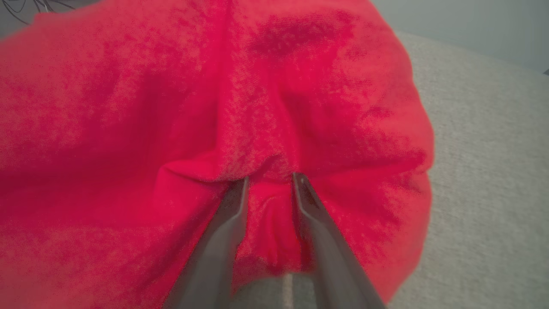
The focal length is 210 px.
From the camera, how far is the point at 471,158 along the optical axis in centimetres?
14.0

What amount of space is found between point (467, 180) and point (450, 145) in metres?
0.03

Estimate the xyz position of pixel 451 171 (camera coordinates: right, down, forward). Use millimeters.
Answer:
(115, 4, 134)

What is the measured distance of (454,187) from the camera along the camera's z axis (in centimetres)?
12.8

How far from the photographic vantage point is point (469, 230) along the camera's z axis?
11.5cm

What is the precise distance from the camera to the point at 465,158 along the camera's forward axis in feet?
0.46

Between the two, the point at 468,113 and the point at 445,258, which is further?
the point at 468,113

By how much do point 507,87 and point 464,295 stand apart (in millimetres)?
212

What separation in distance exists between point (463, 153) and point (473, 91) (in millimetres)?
85

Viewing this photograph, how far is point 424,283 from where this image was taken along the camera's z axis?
102mm

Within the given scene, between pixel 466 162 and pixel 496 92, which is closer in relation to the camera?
pixel 466 162

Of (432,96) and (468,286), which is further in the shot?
(432,96)

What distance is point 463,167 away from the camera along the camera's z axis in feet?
0.45

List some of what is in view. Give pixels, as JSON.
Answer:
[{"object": "red garment", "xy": [171, 107]}]

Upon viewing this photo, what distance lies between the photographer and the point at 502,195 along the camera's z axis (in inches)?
4.99

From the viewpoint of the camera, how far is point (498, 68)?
211mm

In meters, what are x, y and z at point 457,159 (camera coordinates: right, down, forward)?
(0.124, -0.003, 0.138)

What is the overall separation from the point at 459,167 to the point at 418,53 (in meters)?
0.14
